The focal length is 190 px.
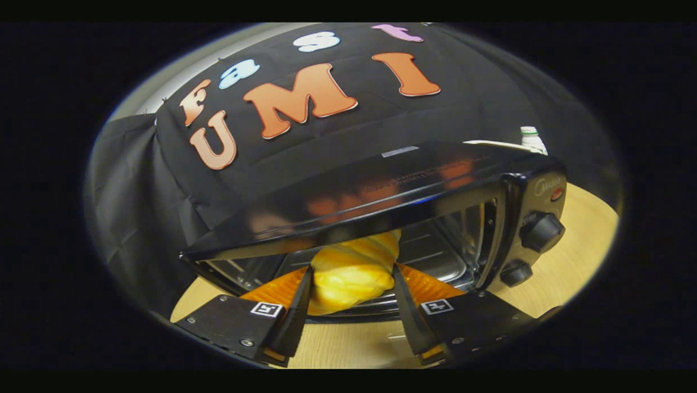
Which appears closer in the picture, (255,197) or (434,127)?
(434,127)

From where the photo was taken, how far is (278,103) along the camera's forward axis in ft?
1.790

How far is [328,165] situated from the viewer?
2.082 feet

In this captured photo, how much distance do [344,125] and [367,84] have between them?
18.8cm

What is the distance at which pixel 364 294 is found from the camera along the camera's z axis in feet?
0.374

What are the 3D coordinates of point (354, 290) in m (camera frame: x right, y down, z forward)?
(0.004, 0.076, 0.115)

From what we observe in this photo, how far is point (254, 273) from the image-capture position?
0.223m

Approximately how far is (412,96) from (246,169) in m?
0.690

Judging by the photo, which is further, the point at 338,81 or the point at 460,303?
the point at 338,81

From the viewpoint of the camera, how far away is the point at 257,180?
2.223ft

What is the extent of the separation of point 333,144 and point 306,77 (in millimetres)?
305

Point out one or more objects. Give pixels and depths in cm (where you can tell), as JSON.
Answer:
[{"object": "lowered door", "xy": [352, 316]}, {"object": "wooden table", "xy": [579, 235]}, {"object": "food", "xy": [352, 280], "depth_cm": 11.6}, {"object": "white bottle", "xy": [531, 138]}, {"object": "black toaster oven", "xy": [381, 184]}]

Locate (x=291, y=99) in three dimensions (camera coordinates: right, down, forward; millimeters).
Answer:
(-196, -388, 538)

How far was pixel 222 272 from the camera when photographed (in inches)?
6.91

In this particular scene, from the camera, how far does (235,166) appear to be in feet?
2.155

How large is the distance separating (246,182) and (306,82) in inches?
19.68

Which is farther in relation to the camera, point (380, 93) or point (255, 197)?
point (255, 197)

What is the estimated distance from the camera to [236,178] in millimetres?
679
